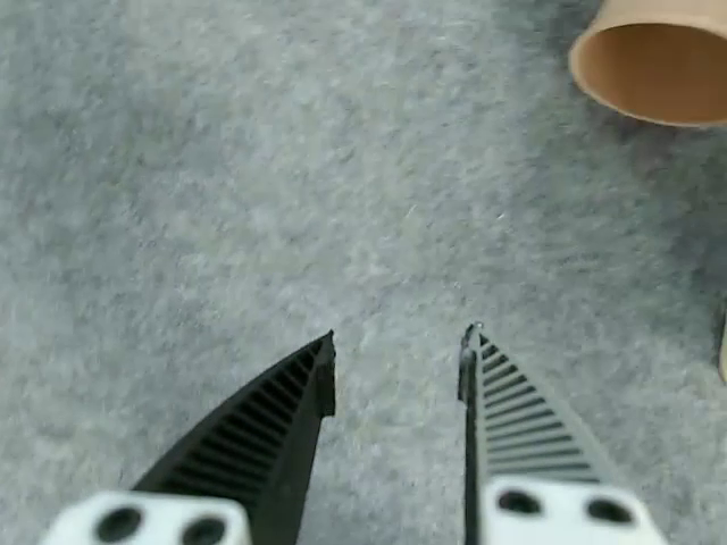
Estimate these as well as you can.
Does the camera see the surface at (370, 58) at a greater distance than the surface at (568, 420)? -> yes
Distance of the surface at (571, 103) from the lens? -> 232 mm
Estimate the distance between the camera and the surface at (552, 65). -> 231 mm
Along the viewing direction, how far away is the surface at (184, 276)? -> 267 mm
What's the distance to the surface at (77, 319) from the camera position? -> 278 mm
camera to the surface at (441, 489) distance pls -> 260 mm
